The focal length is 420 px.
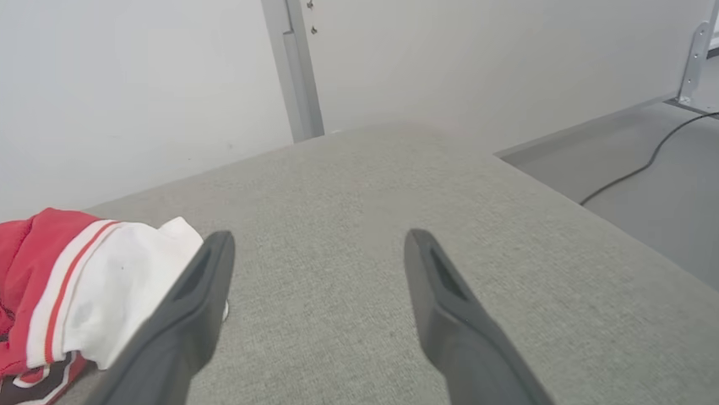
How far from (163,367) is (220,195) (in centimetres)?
35.5

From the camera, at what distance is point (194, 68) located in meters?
0.58

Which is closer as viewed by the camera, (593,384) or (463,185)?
(593,384)

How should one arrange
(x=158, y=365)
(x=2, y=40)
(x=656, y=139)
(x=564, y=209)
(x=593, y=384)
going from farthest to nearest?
(x=656, y=139) > (x=2, y=40) > (x=564, y=209) > (x=593, y=384) > (x=158, y=365)

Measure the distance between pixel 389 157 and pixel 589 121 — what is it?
0.84m

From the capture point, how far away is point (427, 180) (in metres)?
0.40

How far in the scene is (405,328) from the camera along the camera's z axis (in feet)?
0.86

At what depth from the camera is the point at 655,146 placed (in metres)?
1.05

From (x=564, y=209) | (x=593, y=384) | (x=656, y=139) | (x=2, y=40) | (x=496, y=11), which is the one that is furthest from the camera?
(x=656, y=139)

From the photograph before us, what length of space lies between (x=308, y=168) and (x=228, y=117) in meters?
0.28

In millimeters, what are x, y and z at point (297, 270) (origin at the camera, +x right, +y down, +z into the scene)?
(-46, 49, 309)

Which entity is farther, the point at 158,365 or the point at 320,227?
the point at 320,227

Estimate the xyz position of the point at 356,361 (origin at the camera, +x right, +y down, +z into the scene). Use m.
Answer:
(-0.002, 0.090, 0.248)

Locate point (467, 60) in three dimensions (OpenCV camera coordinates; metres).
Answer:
(0.209, -0.277, 0.824)

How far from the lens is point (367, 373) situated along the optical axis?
0.793ft

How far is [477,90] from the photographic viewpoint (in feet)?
2.85

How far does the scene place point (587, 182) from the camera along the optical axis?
982mm

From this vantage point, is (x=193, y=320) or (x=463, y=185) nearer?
(x=193, y=320)

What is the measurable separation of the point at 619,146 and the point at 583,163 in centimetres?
12.1

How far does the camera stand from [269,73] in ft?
2.10

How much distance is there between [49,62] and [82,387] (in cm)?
45.6

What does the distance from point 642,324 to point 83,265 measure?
33.2 cm

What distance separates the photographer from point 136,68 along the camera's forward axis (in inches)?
21.40
